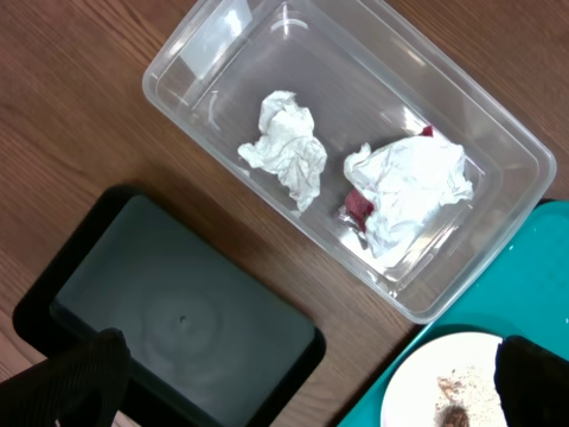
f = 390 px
What's the horizontal offset of the plate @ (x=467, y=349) from the tool tip in this view in millimetres?
From here, 166 millimetres to the right.
Distance of the plate from the lens in millimetres?
Around 417 millimetres.
